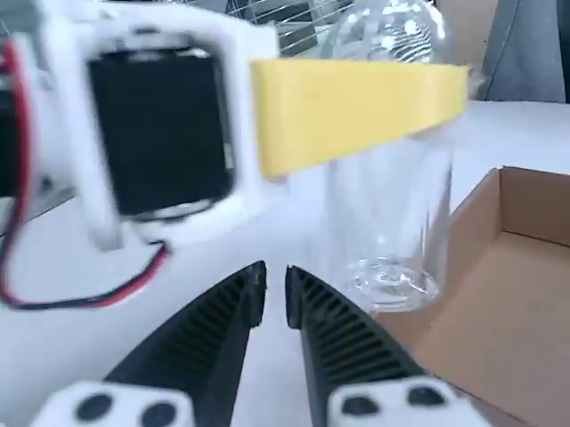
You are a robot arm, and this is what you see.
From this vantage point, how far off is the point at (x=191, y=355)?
approx. 3.5 inches
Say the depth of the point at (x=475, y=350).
approx. 9.1 inches
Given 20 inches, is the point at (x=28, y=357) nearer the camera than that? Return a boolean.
true
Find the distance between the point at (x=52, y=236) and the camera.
approx. 20.0 inches
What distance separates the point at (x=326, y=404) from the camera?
approx. 3.2 inches
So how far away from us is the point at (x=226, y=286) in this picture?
approx. 4.4 inches
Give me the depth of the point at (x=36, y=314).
approx. 14.8 inches
